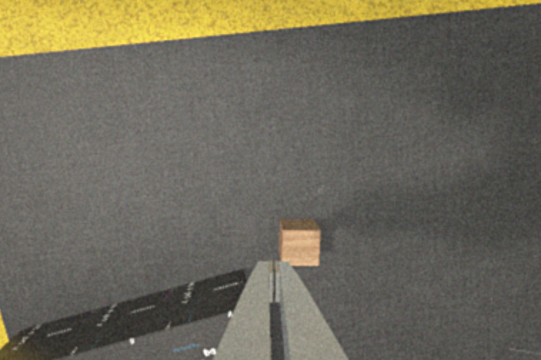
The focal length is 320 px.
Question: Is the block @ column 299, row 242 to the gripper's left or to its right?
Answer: right

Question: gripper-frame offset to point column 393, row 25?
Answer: 8.0 cm to the right, 13.4 cm up and 8.2 cm forward

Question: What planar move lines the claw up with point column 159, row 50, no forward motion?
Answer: 7.2 cm to the left and 11.7 cm up

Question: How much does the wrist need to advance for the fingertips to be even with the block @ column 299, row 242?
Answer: 5.9 cm

